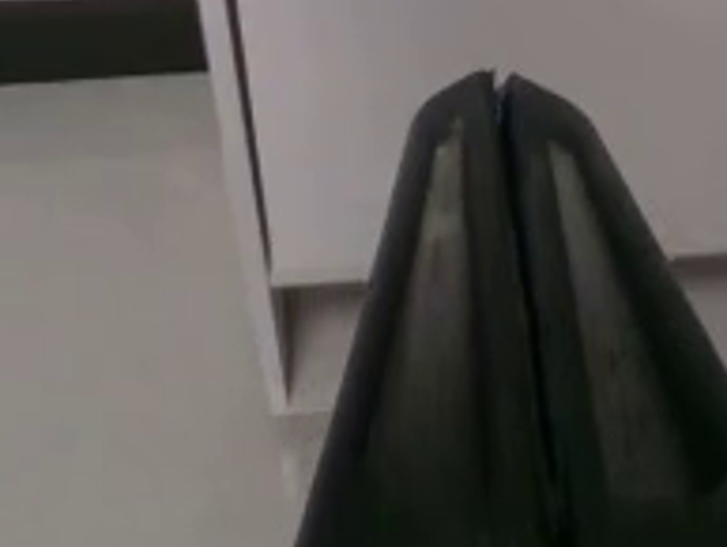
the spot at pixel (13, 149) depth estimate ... 0.690 m
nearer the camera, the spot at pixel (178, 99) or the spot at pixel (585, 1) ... the spot at pixel (585, 1)
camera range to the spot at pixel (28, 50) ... 0.688 m
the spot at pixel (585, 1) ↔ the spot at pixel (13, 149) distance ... 0.406 m
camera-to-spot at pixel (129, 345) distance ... 0.631 m
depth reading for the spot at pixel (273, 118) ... 0.417 m
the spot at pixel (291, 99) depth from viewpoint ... 0.411 m
